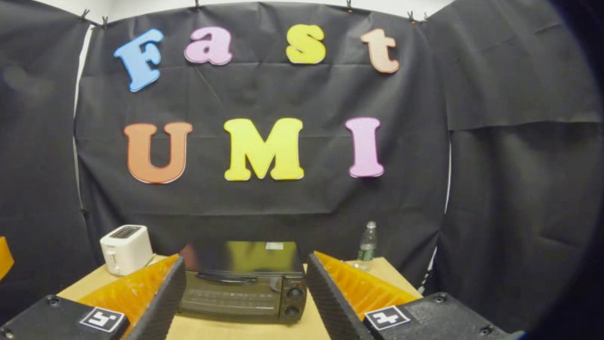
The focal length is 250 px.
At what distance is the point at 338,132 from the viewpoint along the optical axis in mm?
1125

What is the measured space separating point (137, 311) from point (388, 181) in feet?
3.864

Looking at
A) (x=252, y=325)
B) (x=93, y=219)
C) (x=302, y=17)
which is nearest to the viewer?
(x=252, y=325)

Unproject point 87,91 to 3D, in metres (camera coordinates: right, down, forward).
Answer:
(-0.970, -0.426, 0.744)

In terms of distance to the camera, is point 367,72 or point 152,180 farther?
point 367,72

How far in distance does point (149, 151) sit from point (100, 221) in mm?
478

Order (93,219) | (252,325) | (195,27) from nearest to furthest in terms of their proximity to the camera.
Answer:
(252,325) < (93,219) < (195,27)

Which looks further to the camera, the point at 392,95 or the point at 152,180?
the point at 392,95

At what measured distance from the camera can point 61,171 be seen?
668 mm

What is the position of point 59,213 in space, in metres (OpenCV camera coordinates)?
(-1.015, 0.237, 0.634)

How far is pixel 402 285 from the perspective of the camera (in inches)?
28.33

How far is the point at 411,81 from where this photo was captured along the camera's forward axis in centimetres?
113.3

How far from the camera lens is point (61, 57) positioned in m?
0.572

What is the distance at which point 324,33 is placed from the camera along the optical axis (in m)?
1.097

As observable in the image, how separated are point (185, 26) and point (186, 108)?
522mm

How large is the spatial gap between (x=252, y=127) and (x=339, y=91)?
1.521ft

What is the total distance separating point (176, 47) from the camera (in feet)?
3.017

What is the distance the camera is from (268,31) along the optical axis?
1031 mm

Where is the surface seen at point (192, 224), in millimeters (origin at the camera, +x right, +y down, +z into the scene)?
(-479, 284, 990)

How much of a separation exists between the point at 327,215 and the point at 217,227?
50.7 centimetres

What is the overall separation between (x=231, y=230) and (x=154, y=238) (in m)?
0.366

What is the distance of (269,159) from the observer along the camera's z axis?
1084 millimetres
